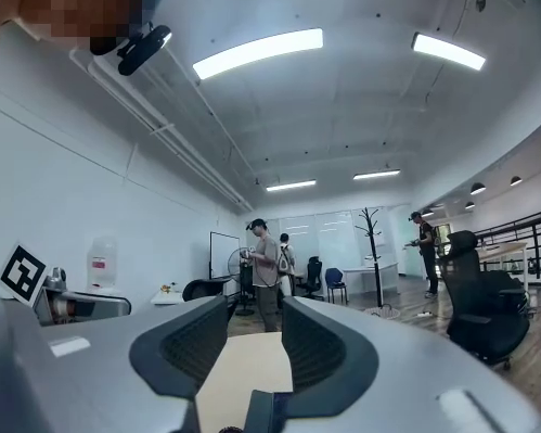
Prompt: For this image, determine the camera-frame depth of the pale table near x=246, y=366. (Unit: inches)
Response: 19.0 in or so.

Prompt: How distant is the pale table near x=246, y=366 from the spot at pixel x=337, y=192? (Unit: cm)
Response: About 488.3 cm, straight-line.

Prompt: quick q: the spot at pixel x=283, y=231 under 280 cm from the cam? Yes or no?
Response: no

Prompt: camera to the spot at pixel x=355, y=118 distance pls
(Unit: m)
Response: About 2.898 m from the camera.

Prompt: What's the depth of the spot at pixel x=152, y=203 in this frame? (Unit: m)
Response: Around 1.991 m.

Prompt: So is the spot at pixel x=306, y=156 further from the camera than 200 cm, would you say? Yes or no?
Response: yes

